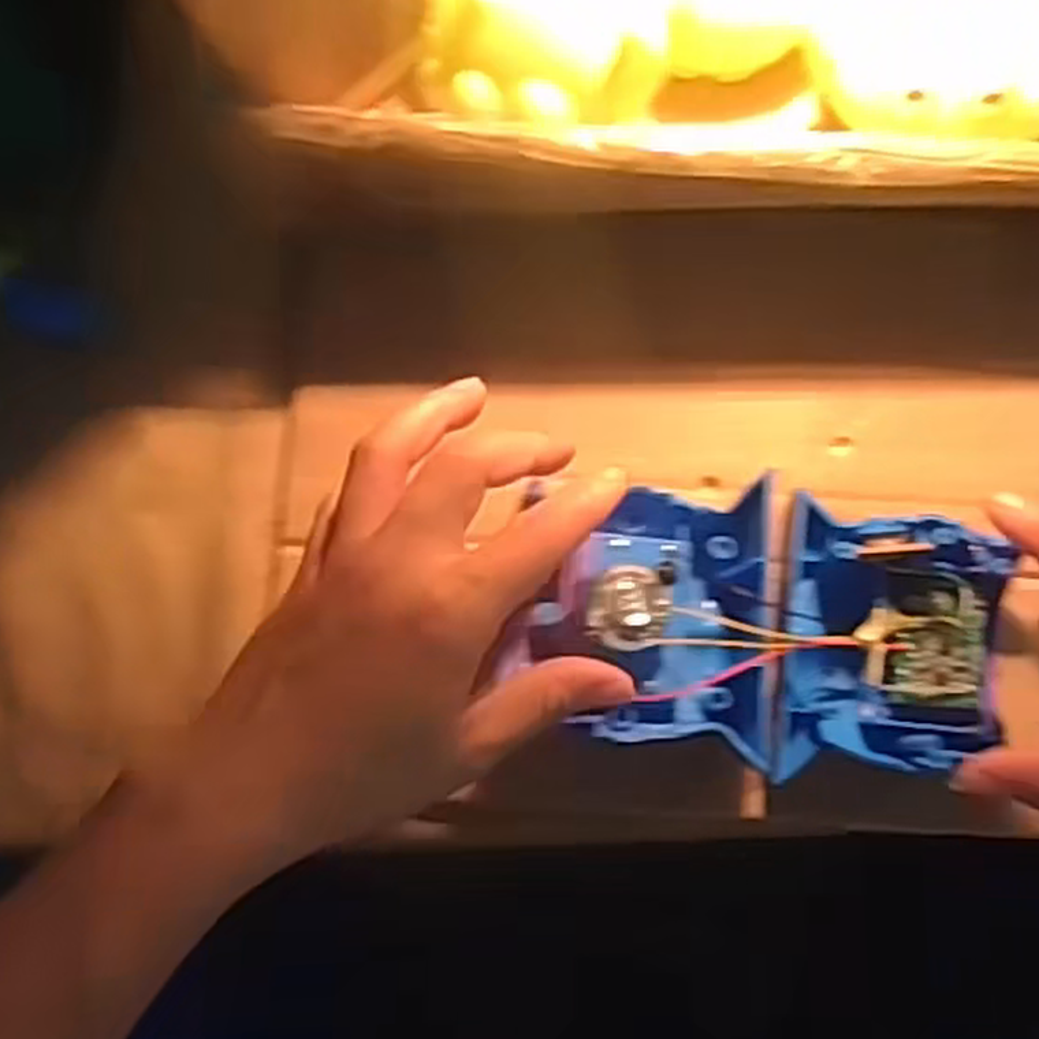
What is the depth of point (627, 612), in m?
0.330
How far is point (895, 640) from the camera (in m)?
0.338
